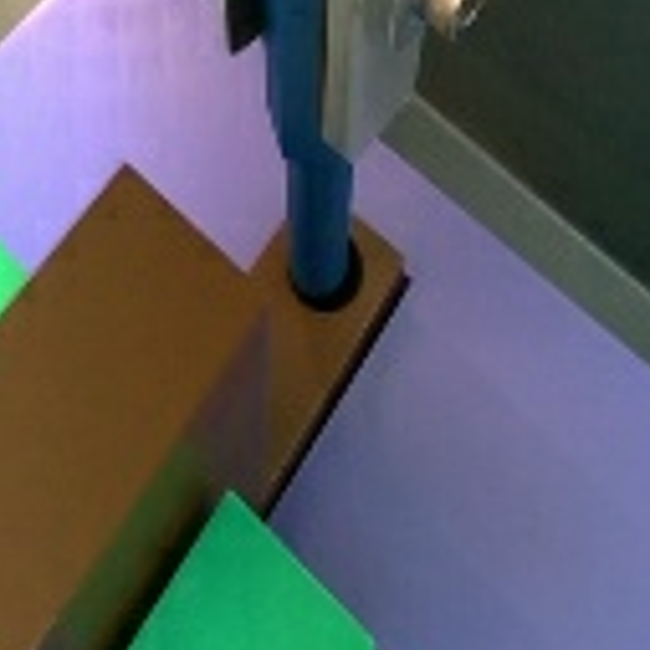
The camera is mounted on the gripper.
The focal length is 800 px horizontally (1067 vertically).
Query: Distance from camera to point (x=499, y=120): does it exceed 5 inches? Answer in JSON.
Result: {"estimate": true}
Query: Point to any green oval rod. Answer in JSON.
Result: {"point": null}
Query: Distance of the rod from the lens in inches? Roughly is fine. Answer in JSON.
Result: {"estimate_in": 6}
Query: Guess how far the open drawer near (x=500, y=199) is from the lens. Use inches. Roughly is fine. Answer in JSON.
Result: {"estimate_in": null}
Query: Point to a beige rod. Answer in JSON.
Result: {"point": null}
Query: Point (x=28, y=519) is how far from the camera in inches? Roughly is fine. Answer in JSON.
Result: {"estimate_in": 4}
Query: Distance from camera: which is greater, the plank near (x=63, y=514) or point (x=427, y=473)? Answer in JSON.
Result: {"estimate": "point (x=427, y=473)"}
